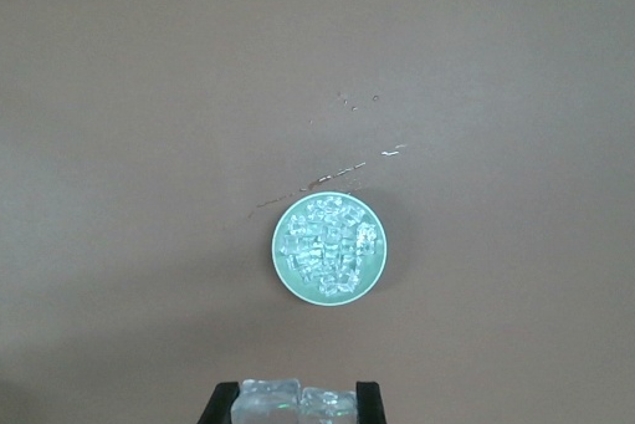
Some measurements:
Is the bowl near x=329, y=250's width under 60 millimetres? no
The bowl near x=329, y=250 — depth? 589 millimetres
